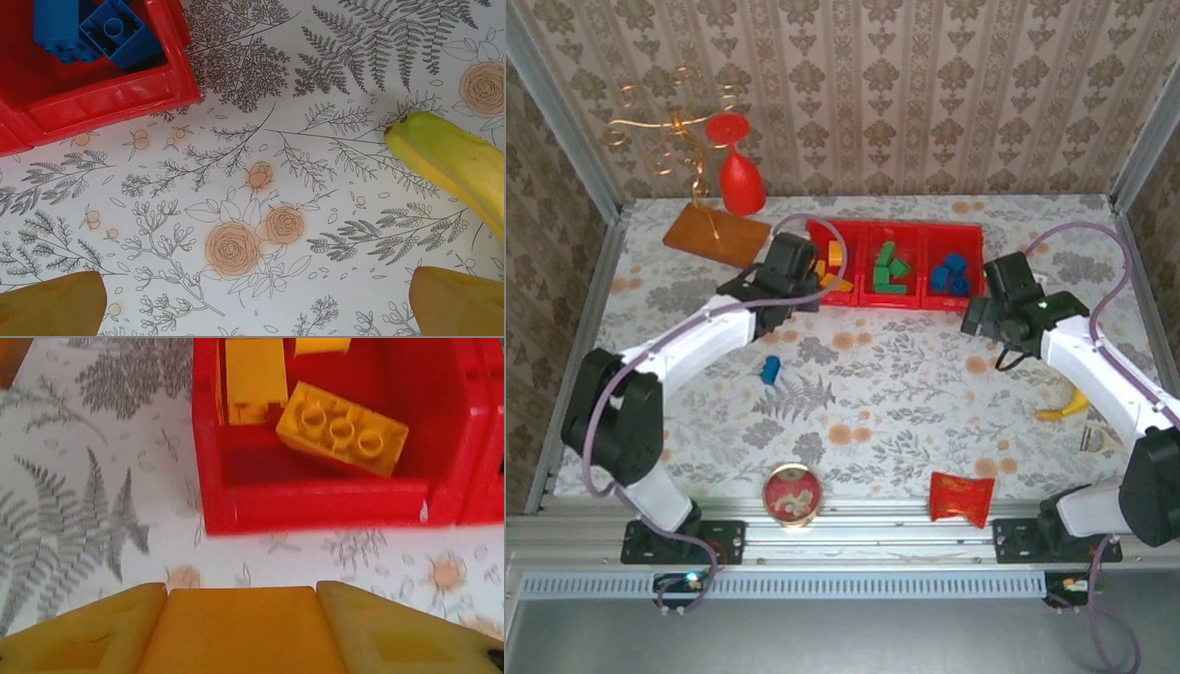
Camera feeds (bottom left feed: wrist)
Q: How long do you think the long orange lego near (342, 429) is?
A: about 65 millimetres
Q: From this photo, how wide is the long orange lego near (342, 429)?
A: about 34 millimetres
Q: What's the 3D distance the long orange lego near (342, 429) to the containers near (320, 504)?
A: about 51 millimetres
Q: Depth to the containers near (320, 504), please.
A: about 202 millimetres
Q: How far into the scene is the tipped orange lego near (255, 378), counting from the camera?
A: about 229 millimetres
Q: What is the distance between the camera and the long orange lego near (342, 429)?
A: about 234 millimetres
